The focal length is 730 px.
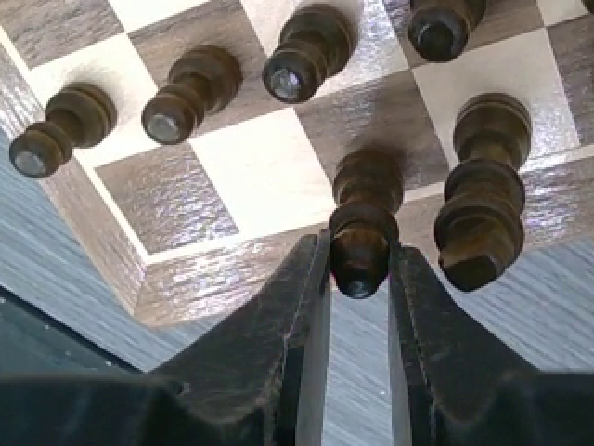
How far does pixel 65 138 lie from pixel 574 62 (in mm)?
116

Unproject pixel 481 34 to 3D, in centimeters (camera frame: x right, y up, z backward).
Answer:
(3.9, 4.0, -15.0)

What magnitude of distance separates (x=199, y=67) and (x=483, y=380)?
4.23 inches

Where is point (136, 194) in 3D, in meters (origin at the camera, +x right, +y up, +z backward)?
(-0.043, 0.008, -0.202)

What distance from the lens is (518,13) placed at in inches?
5.70

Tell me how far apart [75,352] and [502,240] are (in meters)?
0.211

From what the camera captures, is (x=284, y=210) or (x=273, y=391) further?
(x=284, y=210)

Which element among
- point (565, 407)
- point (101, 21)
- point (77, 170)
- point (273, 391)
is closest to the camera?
point (565, 407)

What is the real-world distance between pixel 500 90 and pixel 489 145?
0.052ft

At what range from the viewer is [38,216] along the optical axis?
25.3cm

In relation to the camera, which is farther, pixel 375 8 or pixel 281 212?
pixel 281 212

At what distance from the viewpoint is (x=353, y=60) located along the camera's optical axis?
16.1 cm

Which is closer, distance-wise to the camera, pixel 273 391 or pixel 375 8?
pixel 273 391

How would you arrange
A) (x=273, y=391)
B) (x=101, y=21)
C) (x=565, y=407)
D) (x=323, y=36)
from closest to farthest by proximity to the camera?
(x=565, y=407) < (x=273, y=391) < (x=323, y=36) < (x=101, y=21)

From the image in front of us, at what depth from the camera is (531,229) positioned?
0.572 feet

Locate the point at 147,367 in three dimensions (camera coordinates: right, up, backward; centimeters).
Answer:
(-5.5, -5.3, -28.3)

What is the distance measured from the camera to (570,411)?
3.3 cm

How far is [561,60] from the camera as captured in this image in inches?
5.83

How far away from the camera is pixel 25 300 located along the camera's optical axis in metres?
0.281

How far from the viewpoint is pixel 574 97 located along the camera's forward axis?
152 millimetres

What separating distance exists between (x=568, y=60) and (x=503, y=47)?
1.4 cm

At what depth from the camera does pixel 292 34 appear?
15.1 centimetres
